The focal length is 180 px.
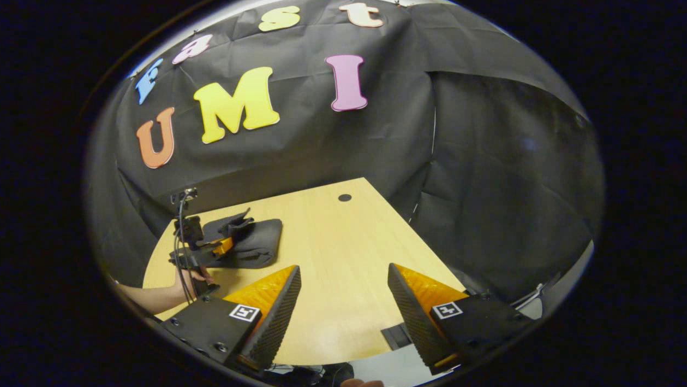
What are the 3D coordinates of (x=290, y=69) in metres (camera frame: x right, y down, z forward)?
(-0.217, -0.584, 0.537)

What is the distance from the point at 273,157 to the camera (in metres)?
0.708

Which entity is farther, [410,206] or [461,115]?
[410,206]

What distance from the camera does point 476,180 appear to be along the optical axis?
71.7cm

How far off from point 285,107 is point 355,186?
0.506 metres

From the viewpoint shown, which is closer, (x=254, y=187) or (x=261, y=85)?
(x=261, y=85)

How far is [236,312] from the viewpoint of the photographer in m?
0.058

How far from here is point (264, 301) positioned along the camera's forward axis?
0.269 feet

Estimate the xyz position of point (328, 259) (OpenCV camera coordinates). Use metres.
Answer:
(-0.043, 0.209, 0.465)

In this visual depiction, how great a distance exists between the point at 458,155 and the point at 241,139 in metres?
1.039

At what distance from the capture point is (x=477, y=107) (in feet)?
1.854

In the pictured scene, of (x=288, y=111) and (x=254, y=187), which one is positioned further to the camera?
(x=254, y=187)

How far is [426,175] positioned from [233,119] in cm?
105.2

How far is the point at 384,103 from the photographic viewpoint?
2.360 ft

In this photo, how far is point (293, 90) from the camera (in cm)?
59.2

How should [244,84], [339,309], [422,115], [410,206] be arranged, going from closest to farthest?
[339,309] → [244,84] → [422,115] → [410,206]

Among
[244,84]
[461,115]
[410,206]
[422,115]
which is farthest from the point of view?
[410,206]

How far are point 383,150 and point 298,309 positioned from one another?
81.9cm

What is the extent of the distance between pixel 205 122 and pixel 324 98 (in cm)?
53.6

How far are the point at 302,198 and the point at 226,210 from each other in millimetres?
394

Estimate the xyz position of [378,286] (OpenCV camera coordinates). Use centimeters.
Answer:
(8.6, 25.3, 36.6)

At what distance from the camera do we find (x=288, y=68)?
1.741 feet

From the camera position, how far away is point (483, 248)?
2.455 feet
